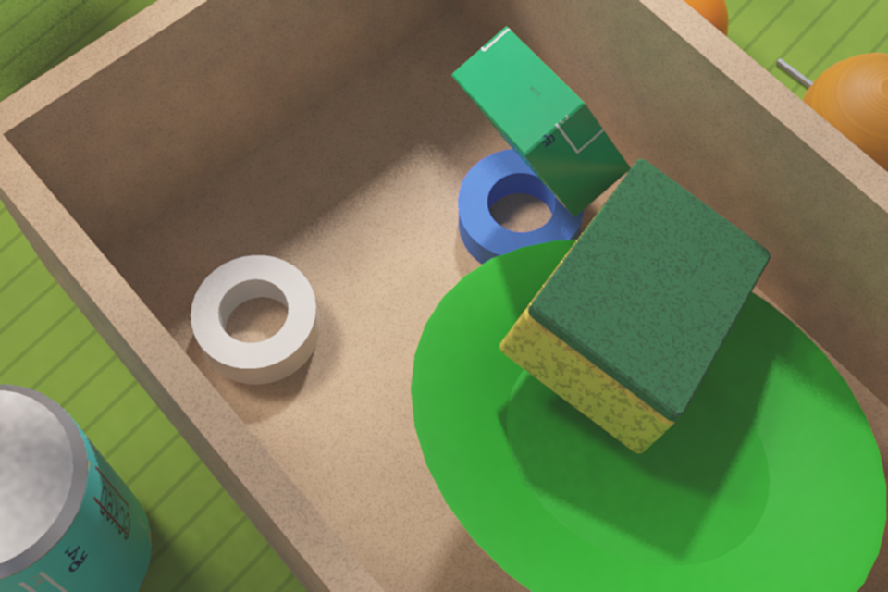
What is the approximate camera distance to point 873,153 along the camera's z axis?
0.570 metres

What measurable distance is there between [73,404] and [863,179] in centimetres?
35.4

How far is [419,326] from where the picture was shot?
59.2cm

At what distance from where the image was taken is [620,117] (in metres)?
0.601

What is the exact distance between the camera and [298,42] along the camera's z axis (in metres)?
0.595

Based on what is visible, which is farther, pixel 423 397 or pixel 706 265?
pixel 706 265

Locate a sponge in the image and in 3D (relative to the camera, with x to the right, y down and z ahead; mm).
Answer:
(638, 307), at (73, 4, 478)

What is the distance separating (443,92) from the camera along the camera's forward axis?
0.648 metres

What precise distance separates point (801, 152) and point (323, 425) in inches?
9.29

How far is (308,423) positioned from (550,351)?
149mm

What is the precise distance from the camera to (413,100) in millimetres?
646

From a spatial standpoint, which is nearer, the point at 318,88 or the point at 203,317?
the point at 203,317

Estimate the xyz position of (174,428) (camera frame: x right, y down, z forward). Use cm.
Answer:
(-12.1, 6.0, 57.5)

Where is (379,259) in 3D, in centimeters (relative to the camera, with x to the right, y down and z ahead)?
(-3.1, -1.7, 60.7)

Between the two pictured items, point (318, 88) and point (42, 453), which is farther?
point (318, 88)

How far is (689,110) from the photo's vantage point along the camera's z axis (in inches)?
21.55

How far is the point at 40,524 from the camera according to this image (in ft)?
1.458

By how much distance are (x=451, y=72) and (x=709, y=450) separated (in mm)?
251
